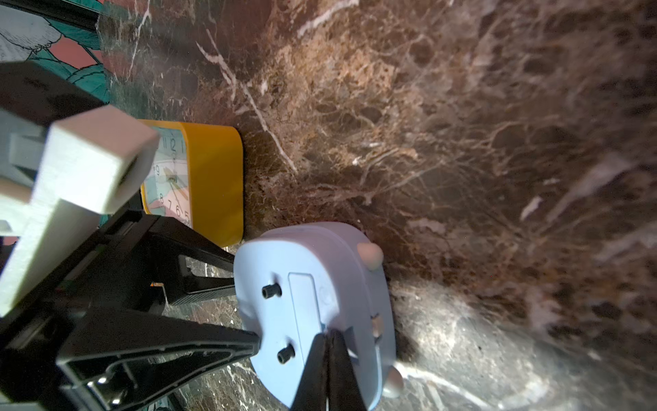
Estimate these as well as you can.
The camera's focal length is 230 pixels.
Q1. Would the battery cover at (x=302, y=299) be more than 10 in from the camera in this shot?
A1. no

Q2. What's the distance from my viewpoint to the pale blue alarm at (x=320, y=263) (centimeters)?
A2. Its depth is about 9.8 cm.

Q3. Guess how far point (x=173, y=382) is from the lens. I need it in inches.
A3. Roughly 4.9 in.

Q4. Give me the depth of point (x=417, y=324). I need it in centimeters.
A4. Close to 11.3 cm.

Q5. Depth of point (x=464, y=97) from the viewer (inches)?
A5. 3.5 in, roughly.

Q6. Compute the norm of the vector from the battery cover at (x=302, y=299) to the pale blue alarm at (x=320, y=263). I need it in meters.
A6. Approximately 0.021 m.

